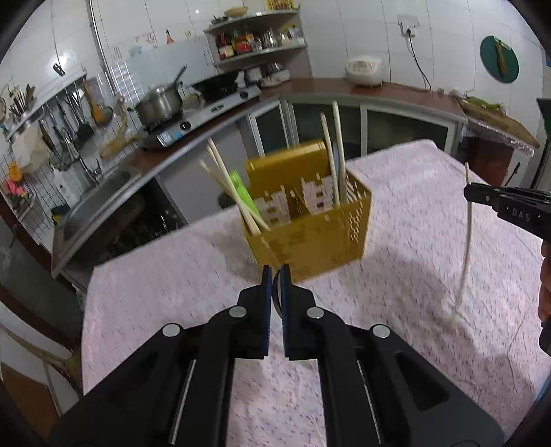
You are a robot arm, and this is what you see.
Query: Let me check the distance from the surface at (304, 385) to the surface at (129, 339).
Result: 30 centimeters.
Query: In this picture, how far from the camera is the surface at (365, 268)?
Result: 30 centimeters.
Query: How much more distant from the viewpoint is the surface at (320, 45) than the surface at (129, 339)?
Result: 95 centimeters.
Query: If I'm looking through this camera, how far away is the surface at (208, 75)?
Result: 131 centimeters.
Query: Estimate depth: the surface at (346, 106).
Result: 100 centimeters.
